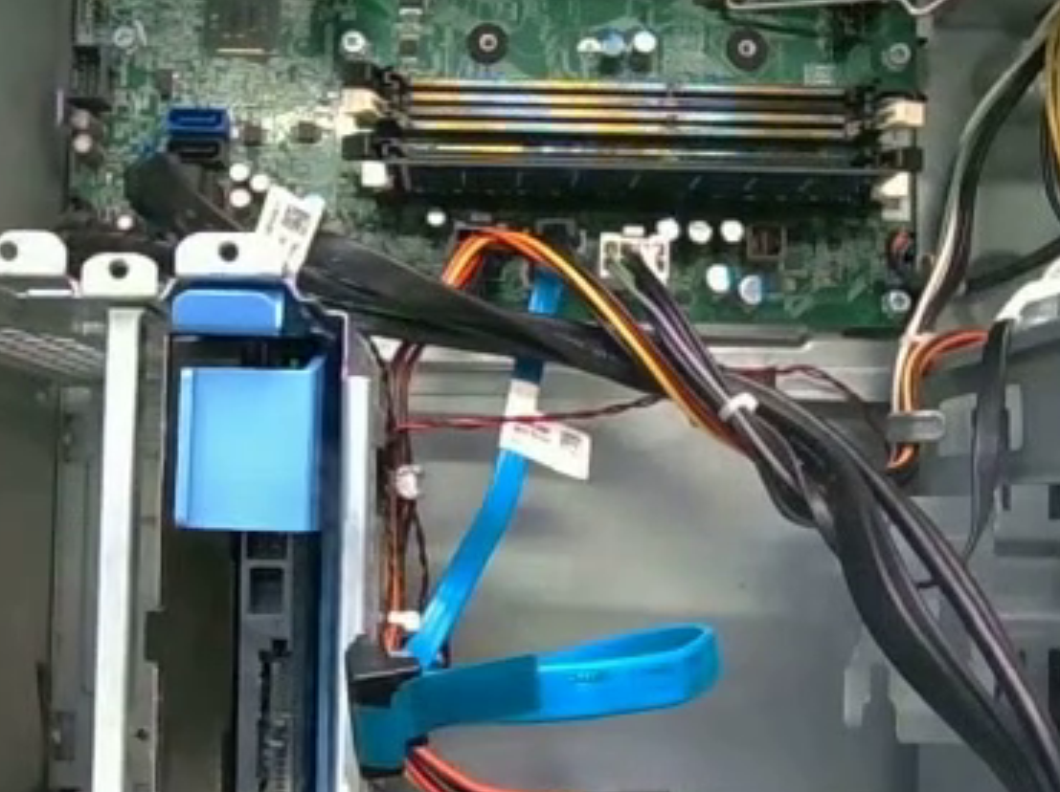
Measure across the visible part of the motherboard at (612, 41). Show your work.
True span ≈ 24.4 cm
Endpoints: (76, 41), (920, 41)
Span in the image = 920 − 76 = 844 px
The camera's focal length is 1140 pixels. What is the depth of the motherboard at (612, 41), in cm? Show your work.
Depth = focal length × true span / span in the image = 1140 × 24.4 / 844 = 33.0 cm
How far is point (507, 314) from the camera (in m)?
0.267
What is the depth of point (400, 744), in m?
0.140
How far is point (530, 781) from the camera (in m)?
0.338
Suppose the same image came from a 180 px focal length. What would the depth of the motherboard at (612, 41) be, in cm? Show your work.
Depth = focal length × true span / span in the image = 180 × 24.4 / 844 = 5.2 cm
